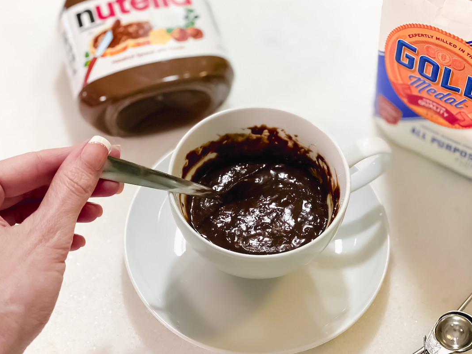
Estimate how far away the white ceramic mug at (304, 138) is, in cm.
42.9
